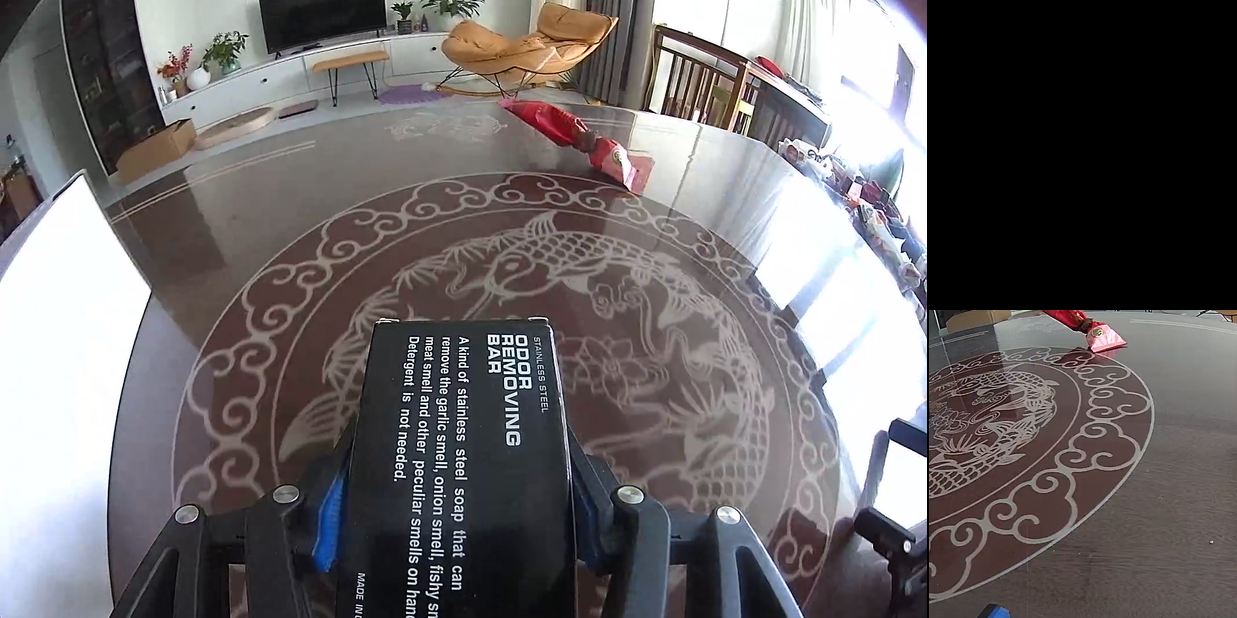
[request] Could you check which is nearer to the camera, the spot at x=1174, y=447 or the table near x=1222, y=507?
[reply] The table near x=1222, y=507.
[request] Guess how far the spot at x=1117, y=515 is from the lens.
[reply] Roughly 151 mm.
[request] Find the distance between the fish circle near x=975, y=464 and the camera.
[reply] Roughly 199 mm.
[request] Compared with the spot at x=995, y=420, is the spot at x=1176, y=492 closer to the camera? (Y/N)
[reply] Y.
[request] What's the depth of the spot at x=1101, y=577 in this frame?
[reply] Roughly 126 mm.
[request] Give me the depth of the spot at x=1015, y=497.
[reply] Roughly 170 mm.
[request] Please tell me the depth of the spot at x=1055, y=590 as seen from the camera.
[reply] Roughly 124 mm.
